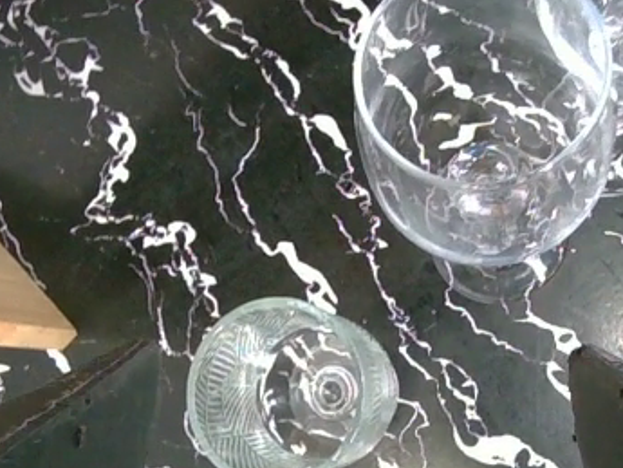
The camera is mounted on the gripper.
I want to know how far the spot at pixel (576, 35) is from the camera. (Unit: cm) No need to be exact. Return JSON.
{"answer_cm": 18}
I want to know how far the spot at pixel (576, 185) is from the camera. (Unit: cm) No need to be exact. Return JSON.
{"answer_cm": 18}
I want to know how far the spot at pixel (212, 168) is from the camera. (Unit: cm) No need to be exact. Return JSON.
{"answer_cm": 41}
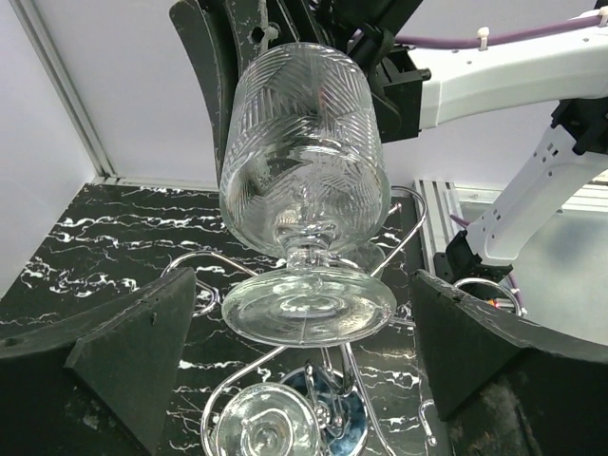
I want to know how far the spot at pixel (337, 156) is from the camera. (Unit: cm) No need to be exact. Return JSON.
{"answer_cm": 13}
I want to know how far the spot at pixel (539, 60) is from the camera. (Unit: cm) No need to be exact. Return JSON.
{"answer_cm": 30}
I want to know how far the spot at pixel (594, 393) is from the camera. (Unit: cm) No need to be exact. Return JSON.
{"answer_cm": 5}
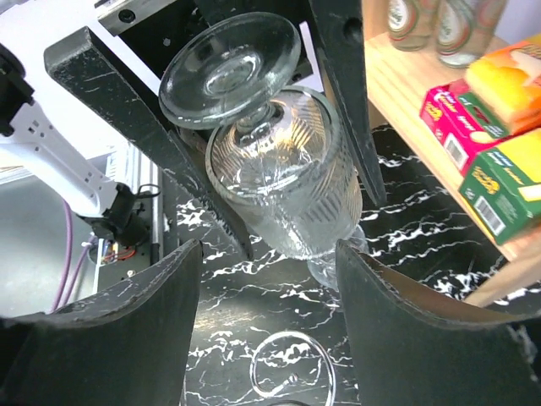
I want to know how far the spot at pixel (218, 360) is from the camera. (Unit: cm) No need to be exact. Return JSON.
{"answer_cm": 52}
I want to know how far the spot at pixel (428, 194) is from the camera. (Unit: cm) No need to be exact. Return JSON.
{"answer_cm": 59}
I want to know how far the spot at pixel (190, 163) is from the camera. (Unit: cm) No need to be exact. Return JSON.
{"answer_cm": 15}
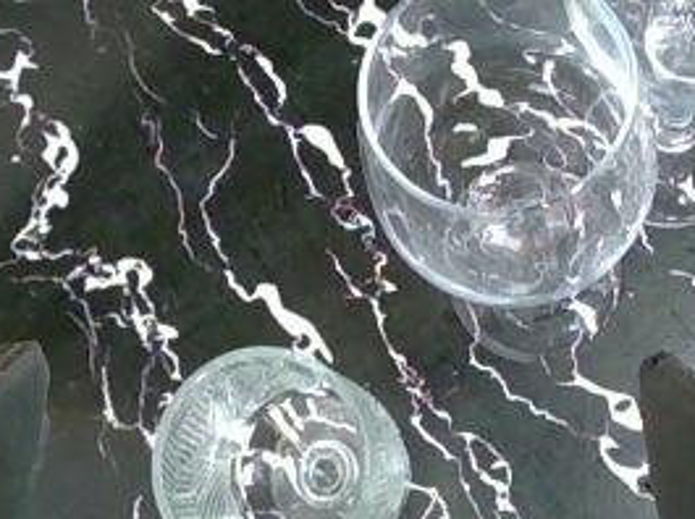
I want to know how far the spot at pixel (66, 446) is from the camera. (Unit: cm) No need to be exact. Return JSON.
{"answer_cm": 44}
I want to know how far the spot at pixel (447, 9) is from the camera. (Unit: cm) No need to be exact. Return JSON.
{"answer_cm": 25}
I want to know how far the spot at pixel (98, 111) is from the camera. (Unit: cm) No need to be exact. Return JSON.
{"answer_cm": 48}
